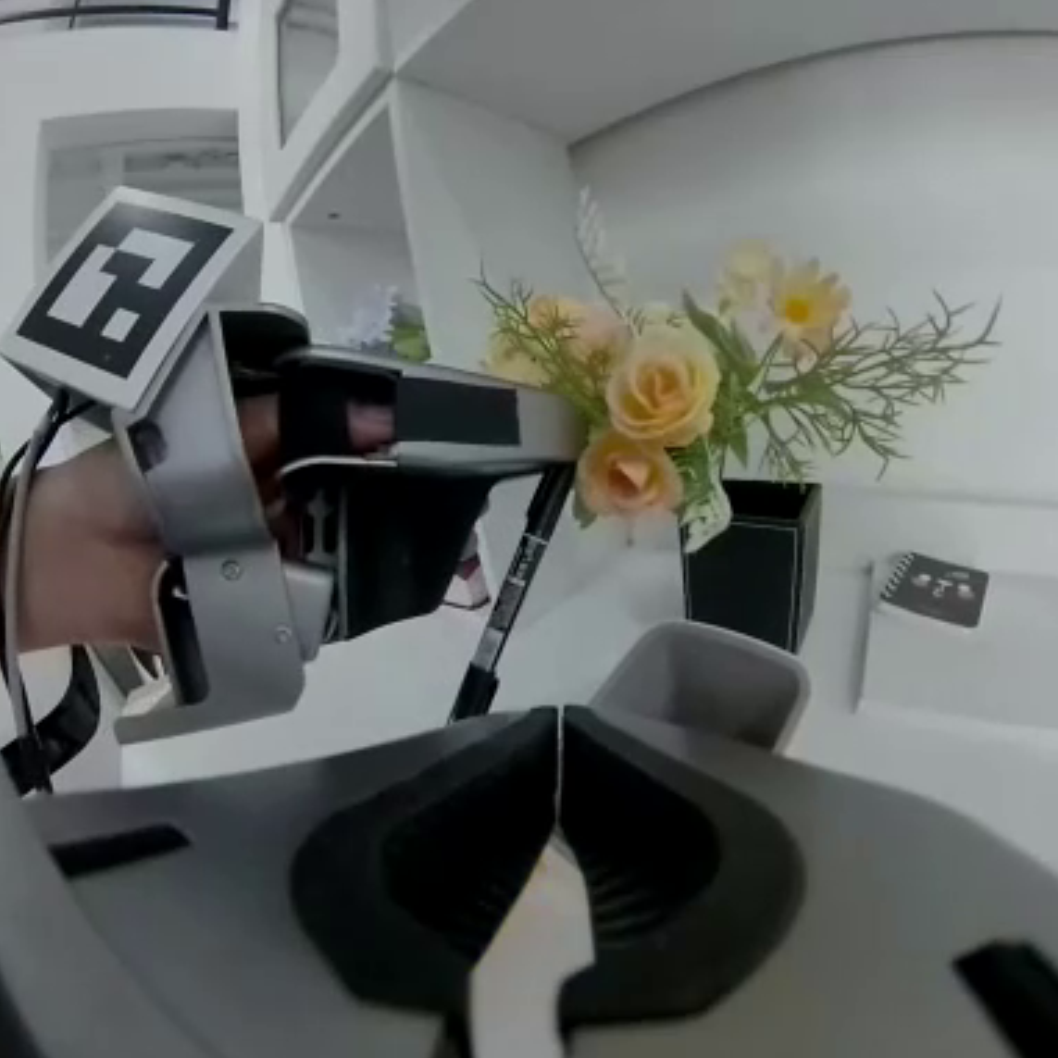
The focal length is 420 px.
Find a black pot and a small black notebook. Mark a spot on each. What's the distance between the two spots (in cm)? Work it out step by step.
Black pot: at (753, 576), depth ~ 26.9 cm
Small black notebook: at (945, 592), depth ~ 27.2 cm
Offset across the image ~ 18.9 cm
Depth offset = 27.2 - 26.9 = 0.3 cm
Straight-line distance = sqrt(offset across the image**2 + depth offset**2) = sqrt(18.9**2 + 0.3**2) = 18.9 cm
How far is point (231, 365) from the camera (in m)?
0.094
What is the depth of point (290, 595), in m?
0.106
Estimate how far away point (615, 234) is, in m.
0.429
